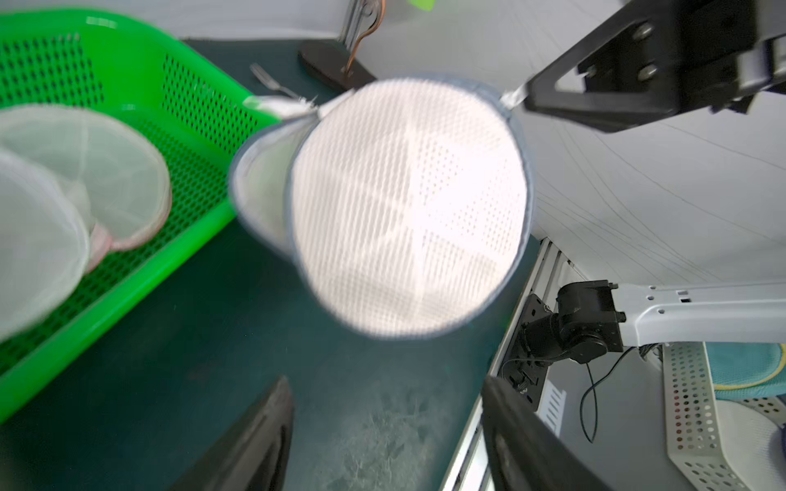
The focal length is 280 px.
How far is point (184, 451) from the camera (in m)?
0.23
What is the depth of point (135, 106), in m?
0.35
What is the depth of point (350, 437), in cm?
28.8
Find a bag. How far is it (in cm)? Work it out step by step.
Pixel: (408, 204)
Endpoints: (344, 93), (450, 330)
Size in pixels = √((450 − 344)² + (330 − 93)²) = 260 px
Actual size ≈ 14.0 cm
Distance = focal length × actual size / size in pixels = 280 × 14.0 / 260 = 15.1 cm
